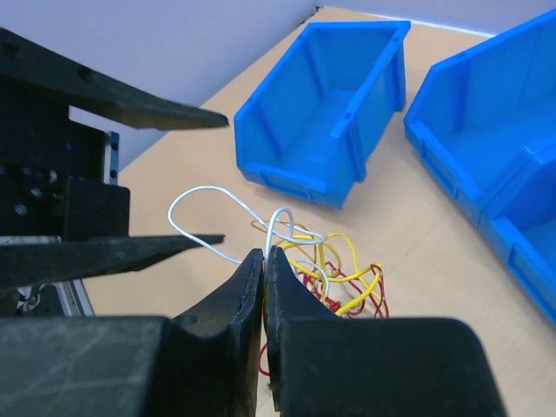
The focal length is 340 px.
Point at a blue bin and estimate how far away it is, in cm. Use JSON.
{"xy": [309, 126], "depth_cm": 53.3}
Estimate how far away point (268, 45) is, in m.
0.764
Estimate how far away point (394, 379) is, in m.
0.030
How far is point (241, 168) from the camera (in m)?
0.455
